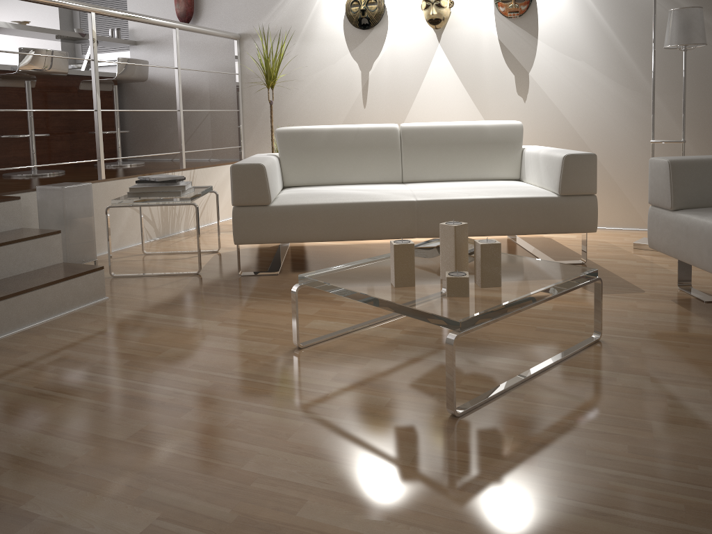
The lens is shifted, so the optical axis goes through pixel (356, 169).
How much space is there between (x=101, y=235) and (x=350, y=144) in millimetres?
1607

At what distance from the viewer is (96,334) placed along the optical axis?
2.28m

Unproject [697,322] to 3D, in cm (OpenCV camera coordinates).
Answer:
(124, 56, 222)

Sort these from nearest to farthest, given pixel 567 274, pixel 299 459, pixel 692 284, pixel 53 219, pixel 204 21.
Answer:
pixel 299 459
pixel 567 274
pixel 692 284
pixel 53 219
pixel 204 21

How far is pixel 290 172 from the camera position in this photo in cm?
350

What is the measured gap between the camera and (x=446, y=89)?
4.37 m

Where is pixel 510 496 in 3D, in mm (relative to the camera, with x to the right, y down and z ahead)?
(315, 665, 1238)

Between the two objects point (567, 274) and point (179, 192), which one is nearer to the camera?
point (567, 274)

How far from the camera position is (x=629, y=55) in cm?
388

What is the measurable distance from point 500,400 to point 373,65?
10.7ft

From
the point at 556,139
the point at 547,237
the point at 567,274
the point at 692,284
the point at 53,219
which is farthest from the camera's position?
the point at 556,139

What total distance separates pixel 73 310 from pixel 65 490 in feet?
4.54

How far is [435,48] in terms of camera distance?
14.4ft

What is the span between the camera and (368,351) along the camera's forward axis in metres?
2.03

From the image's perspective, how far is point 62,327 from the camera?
7.74 ft

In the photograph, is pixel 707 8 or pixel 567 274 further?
pixel 707 8

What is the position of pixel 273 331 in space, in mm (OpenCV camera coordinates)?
(-305, 598, 2252)

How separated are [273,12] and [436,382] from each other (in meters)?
3.72

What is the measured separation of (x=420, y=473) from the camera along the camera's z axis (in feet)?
4.35

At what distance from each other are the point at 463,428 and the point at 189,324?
1.24 meters

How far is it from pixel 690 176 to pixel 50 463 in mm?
2360

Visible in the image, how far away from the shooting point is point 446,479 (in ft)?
4.28

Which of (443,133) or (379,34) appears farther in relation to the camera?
(379,34)
